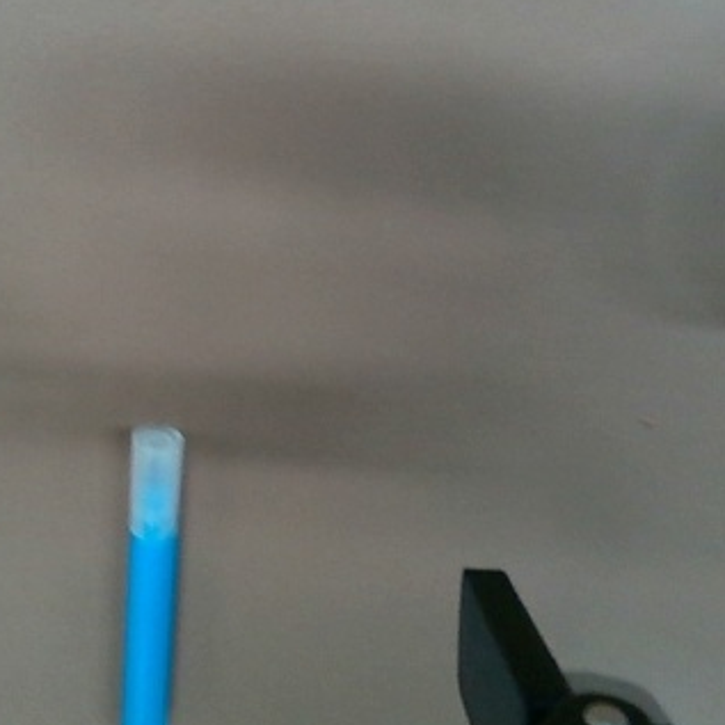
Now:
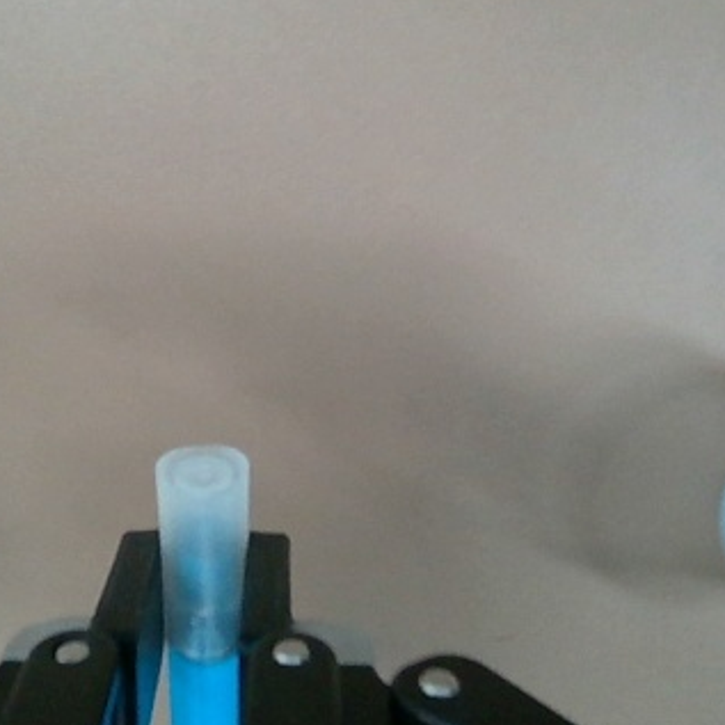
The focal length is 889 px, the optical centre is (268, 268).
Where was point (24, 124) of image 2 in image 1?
out of view
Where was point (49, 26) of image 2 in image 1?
out of view
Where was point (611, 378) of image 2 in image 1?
[710, 96]
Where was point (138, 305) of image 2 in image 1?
[132, 178]
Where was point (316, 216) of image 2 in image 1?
[306, 6]
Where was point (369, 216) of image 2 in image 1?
out of view
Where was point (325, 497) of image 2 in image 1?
[411, 329]
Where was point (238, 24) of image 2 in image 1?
out of view
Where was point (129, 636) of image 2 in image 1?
on the gripper
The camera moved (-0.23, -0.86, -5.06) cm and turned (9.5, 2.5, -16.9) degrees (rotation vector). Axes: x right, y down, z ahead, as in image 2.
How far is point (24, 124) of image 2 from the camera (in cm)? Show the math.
Match in image 1: out of view, so can't triangulate
Depth by eye ~ 28.8 cm
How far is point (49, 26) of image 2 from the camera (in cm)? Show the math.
Match in image 1: out of view, so can't triangulate
Depth by eye ~ 28.2 cm
